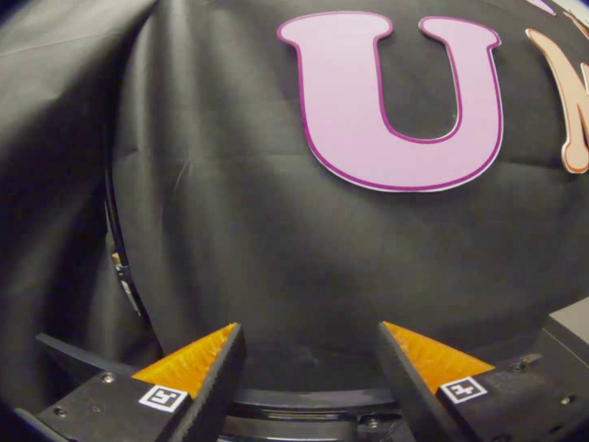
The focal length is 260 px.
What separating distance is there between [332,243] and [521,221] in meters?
0.261

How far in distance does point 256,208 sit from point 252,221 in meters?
0.019

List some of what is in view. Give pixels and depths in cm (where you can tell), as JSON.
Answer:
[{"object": "booth wall", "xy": [241, 231], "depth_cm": 32.5}, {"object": "washing machine", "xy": [306, 441]}]

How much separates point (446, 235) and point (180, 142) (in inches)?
14.61

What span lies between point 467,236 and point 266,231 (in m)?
0.251

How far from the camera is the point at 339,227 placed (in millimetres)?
306

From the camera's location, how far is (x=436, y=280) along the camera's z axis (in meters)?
0.291

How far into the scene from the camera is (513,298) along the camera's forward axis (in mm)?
270

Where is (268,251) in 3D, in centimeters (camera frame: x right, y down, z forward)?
(-3.3, 4.3, 32.3)

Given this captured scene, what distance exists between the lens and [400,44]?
9.87 inches

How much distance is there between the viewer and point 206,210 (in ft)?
1.078

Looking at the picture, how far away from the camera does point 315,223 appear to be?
31.0cm

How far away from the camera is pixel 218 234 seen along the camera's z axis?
0.330 metres

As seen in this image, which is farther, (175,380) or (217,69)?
(217,69)

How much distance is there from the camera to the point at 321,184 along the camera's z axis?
0.303 metres

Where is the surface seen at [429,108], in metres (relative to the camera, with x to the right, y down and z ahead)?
(0.161, -0.158, 0.264)
